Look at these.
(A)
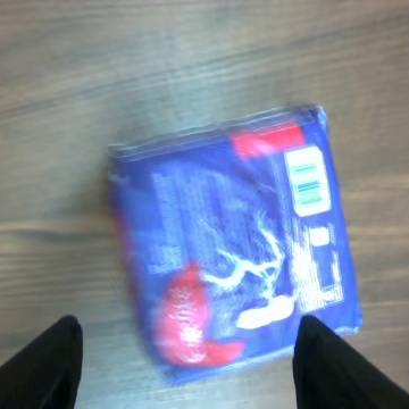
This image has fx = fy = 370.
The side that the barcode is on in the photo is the right.
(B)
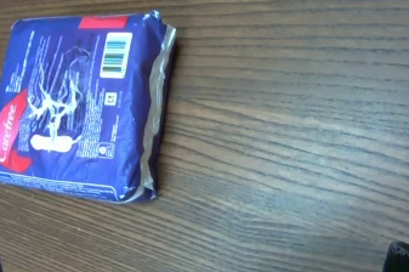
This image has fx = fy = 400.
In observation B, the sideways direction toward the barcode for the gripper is left.
